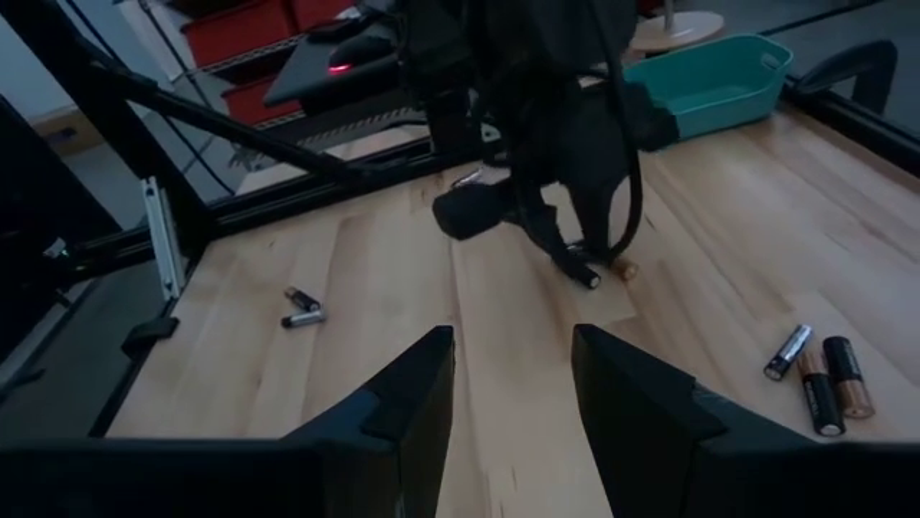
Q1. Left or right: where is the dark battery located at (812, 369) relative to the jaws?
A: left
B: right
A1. B

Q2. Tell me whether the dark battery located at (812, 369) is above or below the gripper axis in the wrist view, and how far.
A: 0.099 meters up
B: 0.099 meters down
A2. B

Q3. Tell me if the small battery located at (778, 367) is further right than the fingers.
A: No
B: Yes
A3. B

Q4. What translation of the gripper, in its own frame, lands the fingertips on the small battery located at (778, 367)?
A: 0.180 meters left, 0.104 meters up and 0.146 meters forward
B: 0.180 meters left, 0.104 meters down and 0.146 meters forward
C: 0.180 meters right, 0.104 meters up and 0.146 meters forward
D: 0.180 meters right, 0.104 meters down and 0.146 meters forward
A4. D

